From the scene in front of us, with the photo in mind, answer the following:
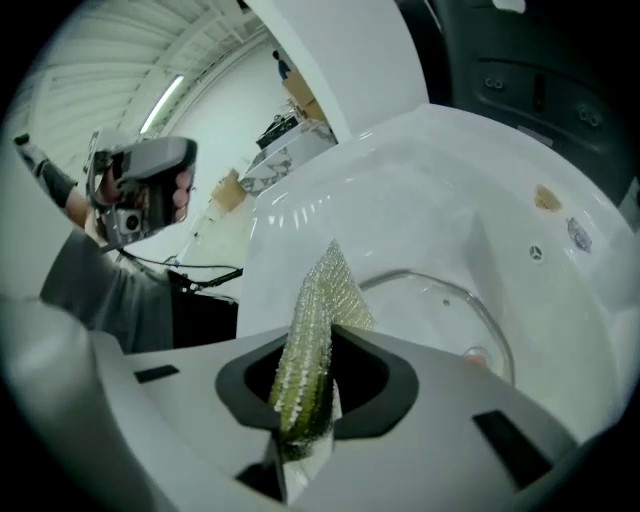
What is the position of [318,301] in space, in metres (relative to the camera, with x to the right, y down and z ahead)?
(-0.002, 0.033, 0.095)

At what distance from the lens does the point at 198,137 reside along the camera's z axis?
2127 millimetres

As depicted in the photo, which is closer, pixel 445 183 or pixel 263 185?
pixel 445 183

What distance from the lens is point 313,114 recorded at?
100.2 centimetres

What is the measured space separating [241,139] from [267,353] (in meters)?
3.698

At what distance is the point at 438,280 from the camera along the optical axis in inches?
8.35

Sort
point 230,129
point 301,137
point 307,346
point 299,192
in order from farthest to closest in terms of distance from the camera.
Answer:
point 230,129 → point 301,137 → point 299,192 → point 307,346

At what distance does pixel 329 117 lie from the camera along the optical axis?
1.247 ft

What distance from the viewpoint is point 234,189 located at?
106.46 inches

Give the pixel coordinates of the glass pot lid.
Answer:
[440,310]

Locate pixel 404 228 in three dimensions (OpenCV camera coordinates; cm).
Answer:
(13.0, -3.5, 21.5)

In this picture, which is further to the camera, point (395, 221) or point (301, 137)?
point (301, 137)

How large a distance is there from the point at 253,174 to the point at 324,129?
36.8 centimetres

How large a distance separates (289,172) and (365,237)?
1.859 feet

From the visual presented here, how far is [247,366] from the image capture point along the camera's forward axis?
51 millimetres

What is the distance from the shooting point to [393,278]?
0.218 meters

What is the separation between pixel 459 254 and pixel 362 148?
278 mm

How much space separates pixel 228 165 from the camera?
2.777 m
